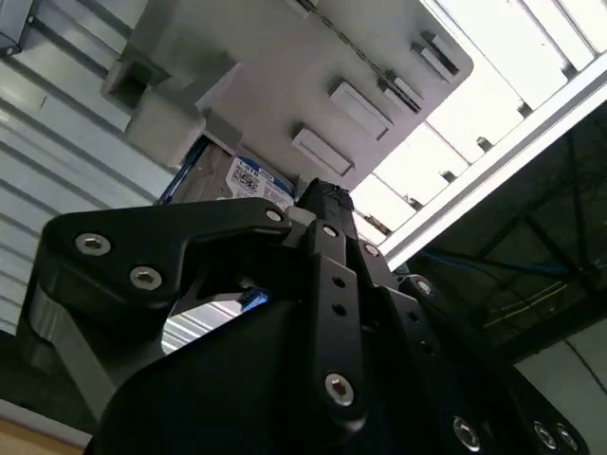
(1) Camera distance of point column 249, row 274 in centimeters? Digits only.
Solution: 10.8
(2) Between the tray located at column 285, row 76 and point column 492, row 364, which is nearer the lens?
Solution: point column 492, row 364
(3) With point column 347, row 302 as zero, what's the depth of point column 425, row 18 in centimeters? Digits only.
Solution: 18.3
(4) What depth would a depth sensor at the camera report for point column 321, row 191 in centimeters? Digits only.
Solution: 15.8
